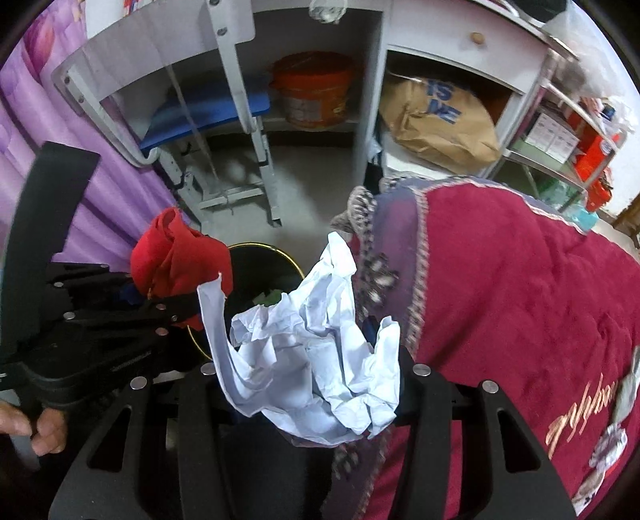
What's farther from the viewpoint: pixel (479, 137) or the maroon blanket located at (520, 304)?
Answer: Pixel (479, 137) is deeper.
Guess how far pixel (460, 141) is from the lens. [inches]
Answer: 15.4 in or so.
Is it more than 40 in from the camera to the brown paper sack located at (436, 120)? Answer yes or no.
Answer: No.
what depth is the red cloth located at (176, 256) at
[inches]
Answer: That's 5.6 in.
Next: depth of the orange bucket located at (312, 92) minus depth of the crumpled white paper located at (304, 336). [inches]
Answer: That's about 16.0 in.
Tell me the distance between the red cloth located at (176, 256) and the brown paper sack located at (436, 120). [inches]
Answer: About 19.9 in.
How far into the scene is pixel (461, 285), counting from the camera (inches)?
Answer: It's about 5.9 in away.
